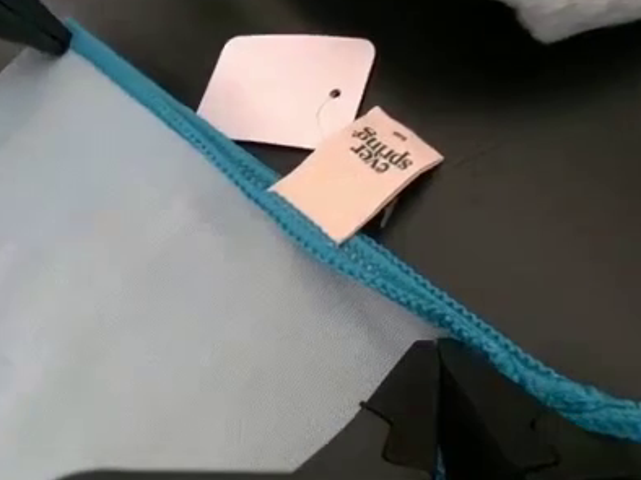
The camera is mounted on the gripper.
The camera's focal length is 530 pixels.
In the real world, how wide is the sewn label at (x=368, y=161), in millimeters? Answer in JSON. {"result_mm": 32}
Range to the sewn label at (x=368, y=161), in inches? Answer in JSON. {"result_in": 5.0}
